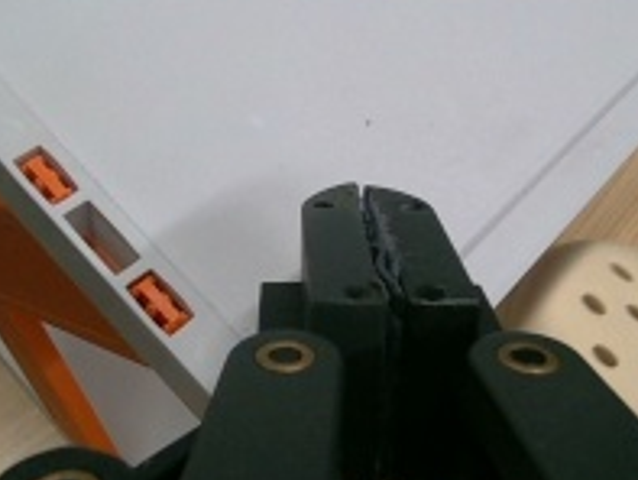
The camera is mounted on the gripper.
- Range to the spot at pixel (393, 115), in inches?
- Depth: 5.3 inches.
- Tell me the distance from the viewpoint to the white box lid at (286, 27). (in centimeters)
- Estimated at 13.7 centimeters.
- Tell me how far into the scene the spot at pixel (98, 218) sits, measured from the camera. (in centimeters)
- The camera is 10.4 centimeters from the spot at pixel (98, 218).
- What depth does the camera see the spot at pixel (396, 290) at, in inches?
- The camera is 3.3 inches from the spot at pixel (396, 290).
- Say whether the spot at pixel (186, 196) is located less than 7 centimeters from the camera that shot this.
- no
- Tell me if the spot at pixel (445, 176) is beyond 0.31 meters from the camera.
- no
